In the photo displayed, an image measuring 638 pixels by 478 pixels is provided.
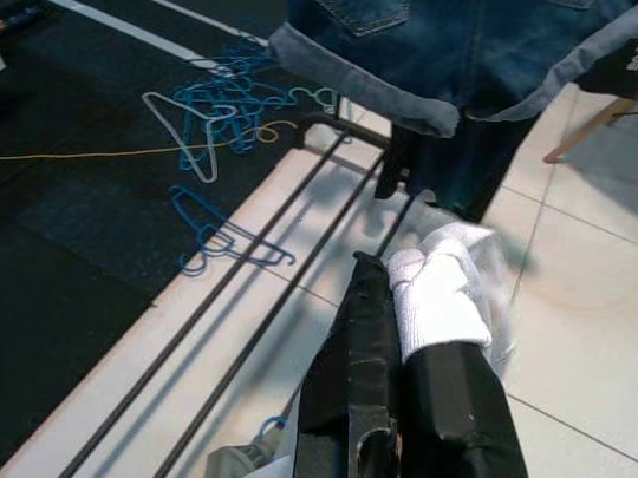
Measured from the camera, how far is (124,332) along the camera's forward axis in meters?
0.91

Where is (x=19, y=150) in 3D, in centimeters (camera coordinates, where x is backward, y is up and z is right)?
(-111.4, 20.6, -69.4)

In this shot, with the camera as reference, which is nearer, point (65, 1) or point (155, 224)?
point (155, 224)

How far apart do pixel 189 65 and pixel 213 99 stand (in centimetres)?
16.6

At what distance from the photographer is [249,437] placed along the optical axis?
0.82 metres

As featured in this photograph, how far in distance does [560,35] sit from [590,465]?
779 mm

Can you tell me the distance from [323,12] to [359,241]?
0.73 metres

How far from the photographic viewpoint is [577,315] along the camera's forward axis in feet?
3.57

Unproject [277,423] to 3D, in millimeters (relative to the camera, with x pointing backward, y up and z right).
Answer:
(-770, -294, -66)

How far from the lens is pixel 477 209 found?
1032mm

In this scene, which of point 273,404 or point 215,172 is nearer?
point 273,404

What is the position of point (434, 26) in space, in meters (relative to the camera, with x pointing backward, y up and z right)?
(-0.466, 0.214, 0.116)

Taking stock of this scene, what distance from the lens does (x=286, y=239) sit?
42.45 inches

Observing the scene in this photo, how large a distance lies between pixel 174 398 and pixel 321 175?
2.059 ft

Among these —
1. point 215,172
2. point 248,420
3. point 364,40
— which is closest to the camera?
point 364,40

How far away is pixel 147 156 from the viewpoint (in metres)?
1.15

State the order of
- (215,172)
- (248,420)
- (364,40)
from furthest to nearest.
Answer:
(215,172), (248,420), (364,40)

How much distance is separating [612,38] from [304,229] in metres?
0.72

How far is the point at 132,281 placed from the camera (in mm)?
963

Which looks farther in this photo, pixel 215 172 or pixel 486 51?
pixel 215 172

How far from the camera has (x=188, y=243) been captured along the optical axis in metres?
1.03

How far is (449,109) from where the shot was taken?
21.01 inches

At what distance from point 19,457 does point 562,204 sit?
1.36 meters
